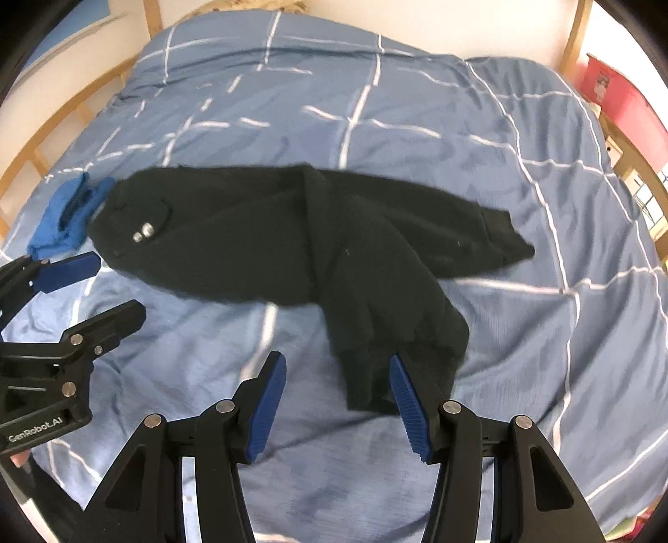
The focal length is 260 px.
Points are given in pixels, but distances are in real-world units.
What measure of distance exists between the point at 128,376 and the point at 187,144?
1.217 ft

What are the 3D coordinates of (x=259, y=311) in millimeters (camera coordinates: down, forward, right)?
(22, 225, -71)

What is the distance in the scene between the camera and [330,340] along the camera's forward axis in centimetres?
21.2

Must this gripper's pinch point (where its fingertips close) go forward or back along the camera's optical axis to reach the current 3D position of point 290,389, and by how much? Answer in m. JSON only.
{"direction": "forward", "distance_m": 0.067}

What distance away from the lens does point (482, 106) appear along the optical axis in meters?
0.404

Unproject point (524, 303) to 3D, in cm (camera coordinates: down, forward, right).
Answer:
(1.6, 22.1, 19.8)

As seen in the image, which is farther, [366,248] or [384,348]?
[366,248]

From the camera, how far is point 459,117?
1.241ft

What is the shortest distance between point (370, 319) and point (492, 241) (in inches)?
6.68

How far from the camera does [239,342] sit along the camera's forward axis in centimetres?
21.3

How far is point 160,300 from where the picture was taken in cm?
23.2

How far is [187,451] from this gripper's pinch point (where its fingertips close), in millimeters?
87

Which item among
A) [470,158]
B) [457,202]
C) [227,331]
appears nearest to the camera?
[227,331]

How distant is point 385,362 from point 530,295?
0.616 feet

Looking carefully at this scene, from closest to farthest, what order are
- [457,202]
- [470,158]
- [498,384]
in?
[498,384] < [457,202] < [470,158]

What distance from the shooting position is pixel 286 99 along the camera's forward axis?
0.366m

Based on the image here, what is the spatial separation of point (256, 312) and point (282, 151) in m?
0.236

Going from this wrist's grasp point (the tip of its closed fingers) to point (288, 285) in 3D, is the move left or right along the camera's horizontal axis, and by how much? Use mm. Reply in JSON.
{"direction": "left", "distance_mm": 42}

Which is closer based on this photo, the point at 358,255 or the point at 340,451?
the point at 340,451

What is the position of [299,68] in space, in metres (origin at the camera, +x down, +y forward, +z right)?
(-0.538, 0.457, -0.094)

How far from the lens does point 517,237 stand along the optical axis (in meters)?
0.238

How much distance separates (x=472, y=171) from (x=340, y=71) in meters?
0.348

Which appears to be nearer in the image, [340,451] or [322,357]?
[340,451]

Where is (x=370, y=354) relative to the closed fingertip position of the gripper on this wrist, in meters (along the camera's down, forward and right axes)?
(0.013, 0.056, 0.023)

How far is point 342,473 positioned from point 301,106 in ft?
1.623

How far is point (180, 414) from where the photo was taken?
0.179m

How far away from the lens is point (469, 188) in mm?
297
